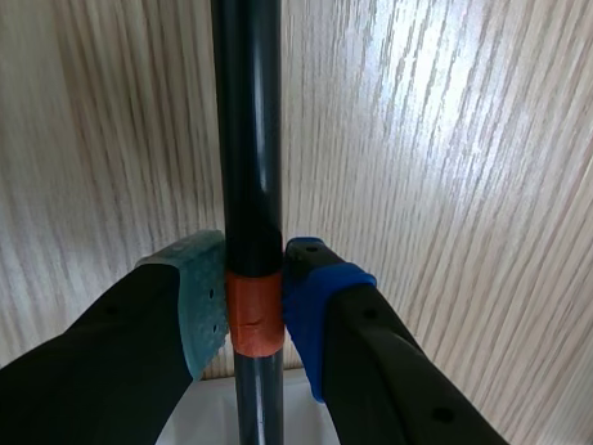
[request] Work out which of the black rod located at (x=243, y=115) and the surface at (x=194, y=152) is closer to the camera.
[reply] black rod located at (x=243, y=115)
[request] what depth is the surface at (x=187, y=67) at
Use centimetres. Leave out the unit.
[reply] 10.4
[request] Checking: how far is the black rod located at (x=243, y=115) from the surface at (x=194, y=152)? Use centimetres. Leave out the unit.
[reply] 3.2
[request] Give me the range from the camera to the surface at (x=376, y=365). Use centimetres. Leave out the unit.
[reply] 7.1
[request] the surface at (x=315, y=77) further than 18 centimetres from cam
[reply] no
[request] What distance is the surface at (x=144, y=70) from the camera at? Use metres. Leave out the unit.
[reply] 0.103
